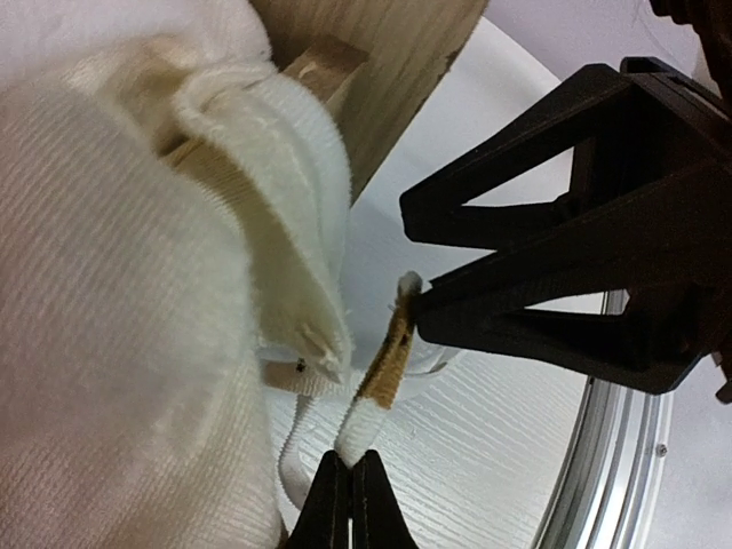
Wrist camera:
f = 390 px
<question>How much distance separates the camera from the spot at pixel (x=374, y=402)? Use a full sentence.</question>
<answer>The spot at pixel (x=374, y=402) has a depth from the camera of 86 millimeters.</answer>
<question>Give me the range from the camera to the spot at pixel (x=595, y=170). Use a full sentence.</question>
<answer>Looking through the camera, the spot at pixel (x=595, y=170) is about 101 millimeters away.</answer>
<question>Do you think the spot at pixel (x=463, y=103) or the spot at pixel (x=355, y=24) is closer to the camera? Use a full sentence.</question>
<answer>For the spot at pixel (x=463, y=103) versus the spot at pixel (x=355, y=24), closer to the camera is the spot at pixel (x=355, y=24).</answer>
